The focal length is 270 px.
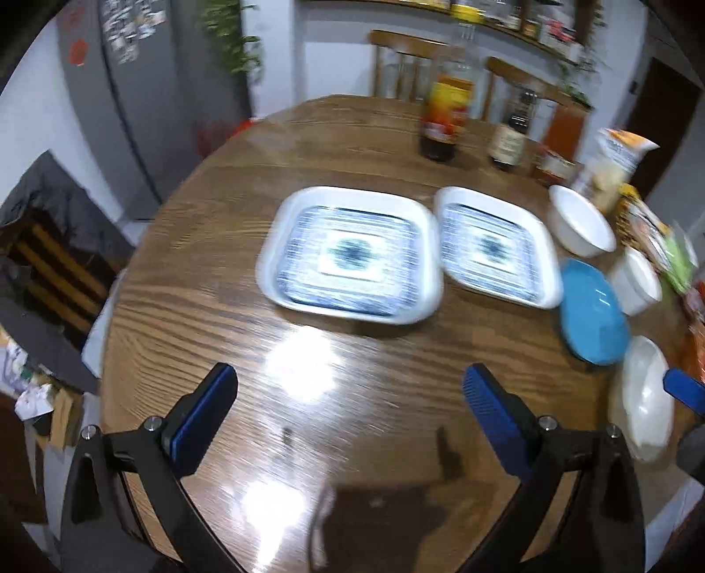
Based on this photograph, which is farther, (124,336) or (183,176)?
(183,176)

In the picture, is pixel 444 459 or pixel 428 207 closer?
pixel 444 459

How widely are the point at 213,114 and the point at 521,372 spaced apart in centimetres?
130.3

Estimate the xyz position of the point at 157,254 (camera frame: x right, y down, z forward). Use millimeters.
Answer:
(-222, -38, 245)

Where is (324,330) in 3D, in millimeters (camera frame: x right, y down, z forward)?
(-23, 33, 214)

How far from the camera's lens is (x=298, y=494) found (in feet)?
0.478

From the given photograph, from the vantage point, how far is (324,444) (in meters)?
0.167

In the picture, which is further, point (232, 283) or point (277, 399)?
point (232, 283)

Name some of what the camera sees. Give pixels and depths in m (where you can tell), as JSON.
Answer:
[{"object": "round wooden table", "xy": [220, 309], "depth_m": 0.217}, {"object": "white cup", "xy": [635, 280]}, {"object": "blue plate", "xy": [592, 311]}, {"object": "large white bowl", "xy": [648, 392]}]

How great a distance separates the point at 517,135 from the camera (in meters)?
0.308

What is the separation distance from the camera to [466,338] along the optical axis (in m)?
0.216

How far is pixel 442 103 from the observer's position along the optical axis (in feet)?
0.904

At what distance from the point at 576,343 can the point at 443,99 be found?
330 millimetres

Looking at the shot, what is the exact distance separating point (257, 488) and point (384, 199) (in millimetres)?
293

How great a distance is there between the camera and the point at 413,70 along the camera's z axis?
0.873 meters

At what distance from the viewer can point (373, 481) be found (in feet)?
0.507

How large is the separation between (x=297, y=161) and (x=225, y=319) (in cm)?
23.8

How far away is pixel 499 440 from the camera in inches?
2.82
